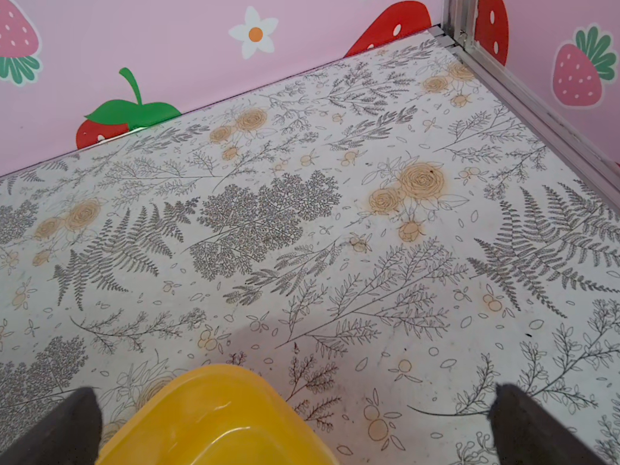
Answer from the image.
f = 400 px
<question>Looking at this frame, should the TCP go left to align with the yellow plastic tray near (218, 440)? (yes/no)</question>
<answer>yes</answer>
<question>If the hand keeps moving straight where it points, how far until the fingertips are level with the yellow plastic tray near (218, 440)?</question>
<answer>10.3cm</answer>
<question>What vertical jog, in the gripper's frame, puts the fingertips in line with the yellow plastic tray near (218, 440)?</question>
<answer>down by 17.5cm</answer>
